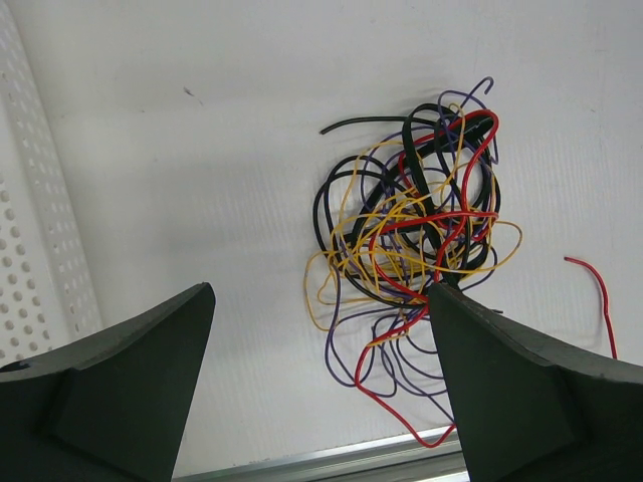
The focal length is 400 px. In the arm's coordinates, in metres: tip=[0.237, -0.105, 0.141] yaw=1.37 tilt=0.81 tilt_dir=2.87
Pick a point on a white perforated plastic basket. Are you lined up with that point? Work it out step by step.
White perforated plastic basket: pixel (47, 300)
Where the gripper would land if lowered straight down: (307, 257)
Error right in the image ≈ -0.129 m
Error up in the image ≈ -0.012 m
Image right, in the arm's axes = (cos(yaw), sin(yaw)) = (cos(1.37), sin(1.37)) = (0.199, 0.980)
Image up, in the arm's axes = (-sin(yaw), cos(yaw)) = (-0.980, 0.199)
Move = error right × image right + error up × image up = -0.129 × (0.199, 0.980) + (-0.012) × (-0.980, 0.199) = (-0.014, -0.129) m
New position = tip + move = (0.237, -0.105) + (-0.014, -0.129) = (0.223, -0.234) m
Distance to move = √((-0.014)² + (-0.129)²) = 0.130 m
Lined up (within 0.02 m)? 0.130 ≥ 0.02, so no
